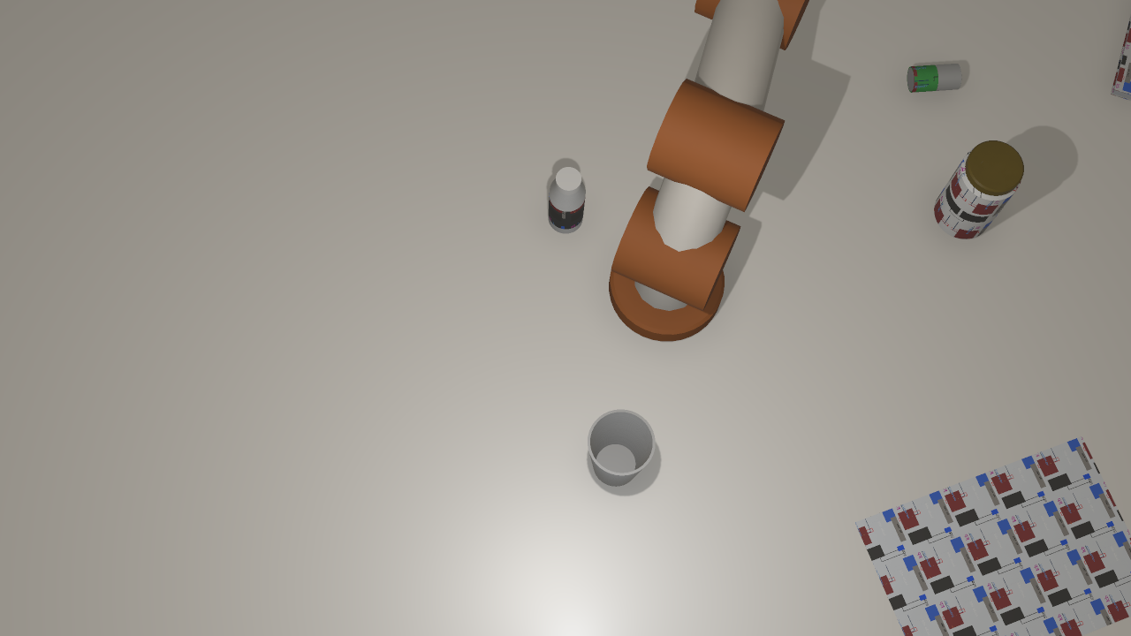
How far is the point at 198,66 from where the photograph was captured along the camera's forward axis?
6.383ft

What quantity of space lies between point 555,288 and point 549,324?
4.7 cm

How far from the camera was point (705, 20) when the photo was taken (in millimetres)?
1989

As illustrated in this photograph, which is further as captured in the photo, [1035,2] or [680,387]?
[1035,2]

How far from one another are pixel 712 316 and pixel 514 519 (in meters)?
0.338

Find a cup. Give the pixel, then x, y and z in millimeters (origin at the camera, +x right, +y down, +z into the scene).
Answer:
[620, 446], at (65, 151, 1801)

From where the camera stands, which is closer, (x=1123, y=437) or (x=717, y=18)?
(x=717, y=18)

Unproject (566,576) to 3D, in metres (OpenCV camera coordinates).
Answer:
(0.002, 0.295, 1.754)

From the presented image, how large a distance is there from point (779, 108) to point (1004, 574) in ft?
2.084

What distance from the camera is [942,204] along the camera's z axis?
6.136 feet

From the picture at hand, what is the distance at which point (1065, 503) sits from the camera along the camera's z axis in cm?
179.9

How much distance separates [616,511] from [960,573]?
0.403m

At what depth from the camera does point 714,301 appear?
182.9cm

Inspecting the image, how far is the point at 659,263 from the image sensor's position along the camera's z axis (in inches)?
66.86

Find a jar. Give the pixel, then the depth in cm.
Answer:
(979, 189), 177.2 cm

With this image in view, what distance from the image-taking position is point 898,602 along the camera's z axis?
175.6 centimetres

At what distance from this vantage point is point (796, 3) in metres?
1.706

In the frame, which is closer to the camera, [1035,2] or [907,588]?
[907,588]

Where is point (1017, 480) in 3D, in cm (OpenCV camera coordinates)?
(53.1, 19.2, 180.6)
